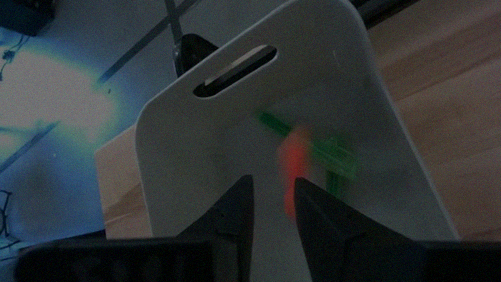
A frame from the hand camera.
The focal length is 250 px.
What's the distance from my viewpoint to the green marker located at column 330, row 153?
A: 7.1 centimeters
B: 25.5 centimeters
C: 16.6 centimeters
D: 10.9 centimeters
C
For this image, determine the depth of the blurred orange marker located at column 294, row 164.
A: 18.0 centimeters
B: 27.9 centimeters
A
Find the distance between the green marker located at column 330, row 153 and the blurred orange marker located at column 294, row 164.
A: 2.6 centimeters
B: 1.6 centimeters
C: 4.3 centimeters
A
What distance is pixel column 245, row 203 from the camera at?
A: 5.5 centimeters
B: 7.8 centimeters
B
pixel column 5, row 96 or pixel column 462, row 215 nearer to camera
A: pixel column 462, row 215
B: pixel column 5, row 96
A
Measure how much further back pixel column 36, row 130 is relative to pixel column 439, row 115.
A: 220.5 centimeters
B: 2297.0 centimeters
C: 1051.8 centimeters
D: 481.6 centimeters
A
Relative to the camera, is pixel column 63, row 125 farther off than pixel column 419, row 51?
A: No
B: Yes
B
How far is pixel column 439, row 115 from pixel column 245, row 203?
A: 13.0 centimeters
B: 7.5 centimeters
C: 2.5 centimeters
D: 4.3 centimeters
A
